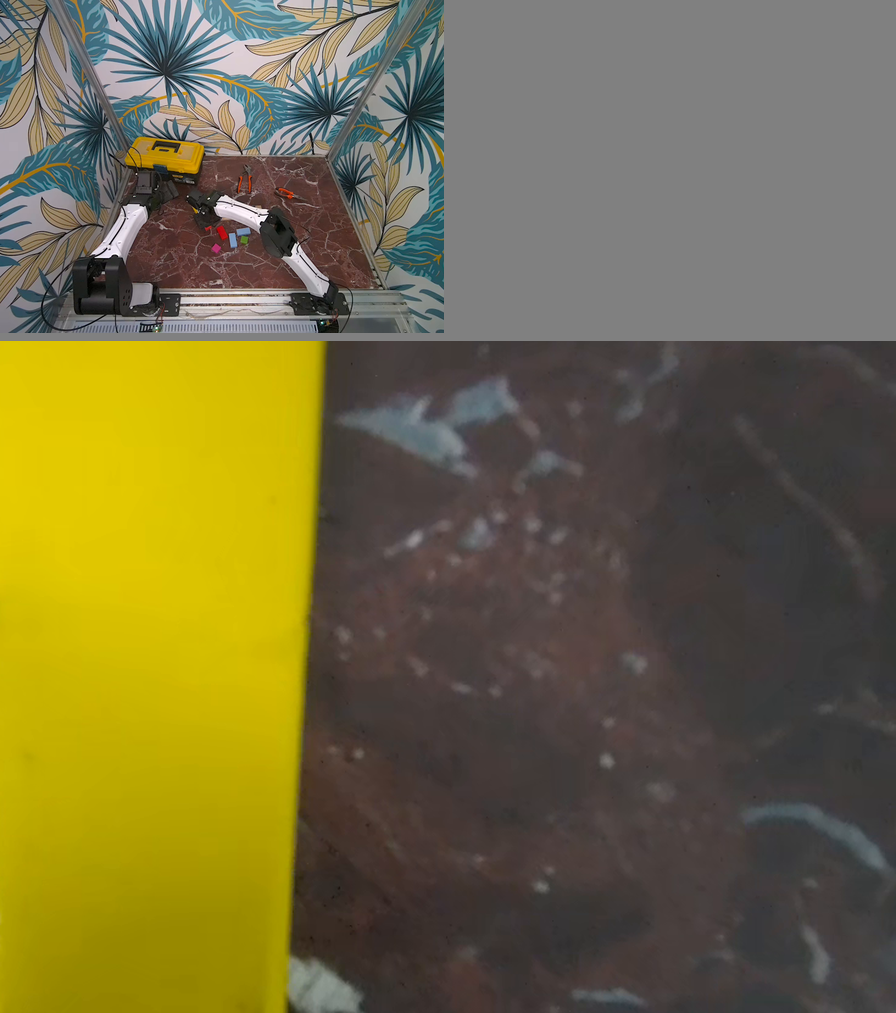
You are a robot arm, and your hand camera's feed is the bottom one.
depth from camera for the yellow bar at x=144, y=604
Report lengths in mm.
~70 millimetres
What's the distance to the spot at x=739, y=831 from the camera position, in mm?
~107 millimetres
Checking: how far is the spot at x=742, y=674 from my camera right now, in mm?
~105 millimetres
When you look at this photo, can you tell me which of the two, the spot at x=792, y=966 or the spot at x=16, y=776, is positioned farther away from the camera that took it?
The spot at x=792, y=966
What is the Euclidean distance between the spot at x=792, y=966 and the yellow bar at x=144, y=604, in mm?
~83 millimetres
